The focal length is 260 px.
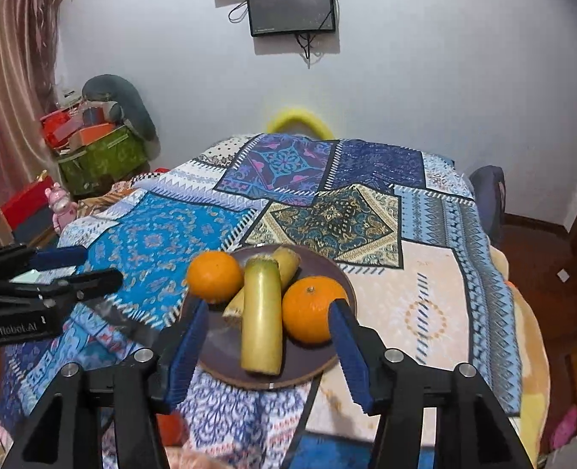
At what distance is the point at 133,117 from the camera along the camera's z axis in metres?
1.247

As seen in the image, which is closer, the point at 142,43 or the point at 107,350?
the point at 107,350

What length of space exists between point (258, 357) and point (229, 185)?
14.83 inches

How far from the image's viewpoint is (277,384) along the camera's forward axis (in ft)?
0.671

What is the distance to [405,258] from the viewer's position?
0.344m

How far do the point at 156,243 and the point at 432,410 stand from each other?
42.8 centimetres

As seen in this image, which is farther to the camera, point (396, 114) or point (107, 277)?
point (396, 114)

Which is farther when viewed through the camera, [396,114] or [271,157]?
[396,114]

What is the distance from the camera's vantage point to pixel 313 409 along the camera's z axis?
198 mm

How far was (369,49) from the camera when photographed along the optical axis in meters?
0.963

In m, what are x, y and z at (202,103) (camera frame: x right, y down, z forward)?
(-0.461, -0.733, 1.276)

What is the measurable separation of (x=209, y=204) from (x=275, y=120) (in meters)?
0.962

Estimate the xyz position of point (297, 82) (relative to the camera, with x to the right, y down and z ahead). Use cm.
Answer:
(5.5, -74.4, 113.9)

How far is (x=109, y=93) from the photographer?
1.108m

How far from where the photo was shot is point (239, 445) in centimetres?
16.8

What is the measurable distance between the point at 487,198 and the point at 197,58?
64.45 inches

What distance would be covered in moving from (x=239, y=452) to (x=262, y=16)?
1374 millimetres

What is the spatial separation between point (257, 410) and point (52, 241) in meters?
1.037

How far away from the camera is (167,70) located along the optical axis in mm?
1164

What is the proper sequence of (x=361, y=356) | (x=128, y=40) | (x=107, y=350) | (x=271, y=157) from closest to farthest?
1. (x=361, y=356)
2. (x=107, y=350)
3. (x=271, y=157)
4. (x=128, y=40)

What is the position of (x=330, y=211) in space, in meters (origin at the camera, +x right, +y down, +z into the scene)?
(0.067, -0.036, 0.414)

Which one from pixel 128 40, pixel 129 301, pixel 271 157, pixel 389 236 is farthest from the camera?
pixel 128 40

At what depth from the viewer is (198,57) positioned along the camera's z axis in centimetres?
110.8
